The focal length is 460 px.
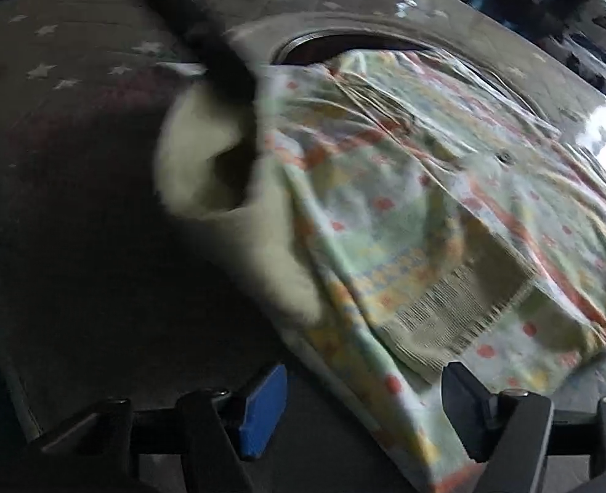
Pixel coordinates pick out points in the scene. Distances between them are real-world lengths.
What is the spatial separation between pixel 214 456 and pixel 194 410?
0.057ft

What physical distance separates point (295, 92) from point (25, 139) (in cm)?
19.7

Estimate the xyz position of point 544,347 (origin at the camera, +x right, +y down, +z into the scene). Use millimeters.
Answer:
(124, 52, 211)

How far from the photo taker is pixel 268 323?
21.3cm

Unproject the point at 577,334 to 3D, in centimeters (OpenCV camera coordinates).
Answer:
(14.8, 4.8, 21.4)

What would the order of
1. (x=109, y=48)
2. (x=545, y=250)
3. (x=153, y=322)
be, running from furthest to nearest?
1. (x=109, y=48)
2. (x=545, y=250)
3. (x=153, y=322)

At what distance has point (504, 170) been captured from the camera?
32.7 cm

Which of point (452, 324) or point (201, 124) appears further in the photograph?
point (452, 324)

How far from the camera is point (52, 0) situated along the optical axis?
0.43m

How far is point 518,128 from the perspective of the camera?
385 mm

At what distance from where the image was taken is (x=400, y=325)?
0.20 metres

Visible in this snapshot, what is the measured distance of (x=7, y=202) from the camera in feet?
0.77

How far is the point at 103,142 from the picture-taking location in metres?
0.28

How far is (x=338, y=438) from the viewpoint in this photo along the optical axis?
0.18 m

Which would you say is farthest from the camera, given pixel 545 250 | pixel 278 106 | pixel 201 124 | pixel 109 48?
pixel 109 48

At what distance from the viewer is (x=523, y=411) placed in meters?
0.08

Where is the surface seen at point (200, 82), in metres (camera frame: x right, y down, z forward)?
(-0.042, -0.064, 0.171)

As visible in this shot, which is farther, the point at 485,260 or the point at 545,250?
the point at 545,250

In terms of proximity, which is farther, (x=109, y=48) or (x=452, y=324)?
(x=109, y=48)

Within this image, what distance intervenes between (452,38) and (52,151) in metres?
0.47

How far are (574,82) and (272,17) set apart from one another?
0.41m

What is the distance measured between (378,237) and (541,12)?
175.4 centimetres

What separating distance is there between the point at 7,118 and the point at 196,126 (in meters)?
0.21
